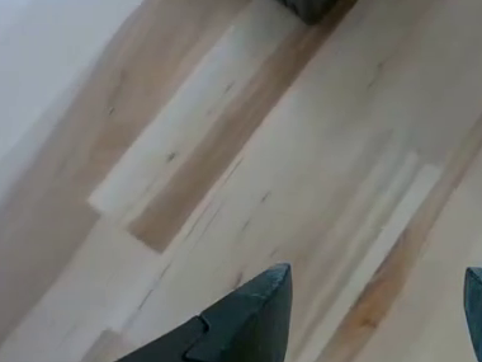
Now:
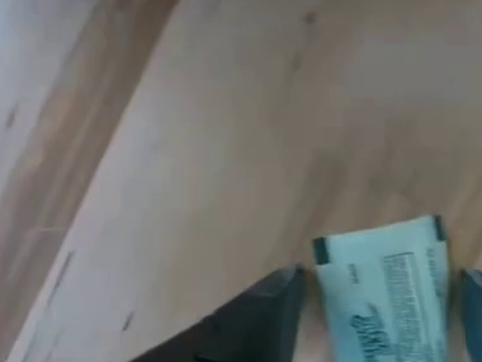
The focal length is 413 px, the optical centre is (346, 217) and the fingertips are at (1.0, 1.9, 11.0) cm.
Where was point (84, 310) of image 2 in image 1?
[240, 187]
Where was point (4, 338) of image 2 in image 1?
[194, 196]
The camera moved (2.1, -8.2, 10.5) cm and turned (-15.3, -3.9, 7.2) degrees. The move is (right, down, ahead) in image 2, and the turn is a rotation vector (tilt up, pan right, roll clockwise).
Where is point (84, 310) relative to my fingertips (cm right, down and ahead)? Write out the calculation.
Match in image 1: (240, 187)
Lens distortion: small
Without the rotation = (240, 187) rotated by (15.3, 3.9, -7.2) degrees = (255, 85)
Disparity in y = 85 - 310 = -225 px
Pixels from centre = 85 - 217 = -132 px
Depth = (focal length · move down - pixels from centre · move ahead) / disparity = (413 · (-8.2) - (-132) · 10.5) / (-225) = (-3386.6 - (-1386)) / (-225) = -2000.6 / (-225) = 8.9 cm
Right of the camera = (x - centre x) · depth / focal length = (84 - 346) · 8.9 / 413 = -5.6 cm
Down from the camera = (y - centre y) · depth / focal length = (310 - 217) · 8.9 / 413 = 2.0 cm
From the fingertips = (right, down, depth) - fingertips = (-5.6, 2.0, 8.9) - (1.0, 1.9, 11.0) = (-6.6, 0.1, -2.1) cm
Would the fingertips close on that exact spot? no
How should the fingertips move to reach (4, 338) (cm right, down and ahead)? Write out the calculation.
Match in image 1: (194, 196)
Lens distortion: small
Without the rotation = (194, 196) rotated by (15.3, 3.9, -7.2) degrees = (211, 102)
Disparity in y = 102 - 338 = -236 px
Pixels from centre = 102 - 217 = -115 px
Depth = (focal length · move down - pixels from centre · move ahead) / disparity = (413 · (-8.2) - (-115) · 10.5) / (-236) = (-3386.6 - (-1207.5)) / (-236) = -2179.1 / (-236) = 9.2 cm
Right of the camera = (x - centre x) · depth / focal length = (4 - 346) · 9.2 / 413 = -7.6 cm
Down from the camera = (y - centre y) · depth / focal length = (338 - 217) · 9.2 / 413 = 2.7 cm
From the fingertips = (right, down, depth) - fingertips = (-7.6, 2.7, 9.2) - (1.0, 1.9, 11.0) = (-8.6, 0.8, -1.8) cm
Would the fingertips close on that exact spot? no
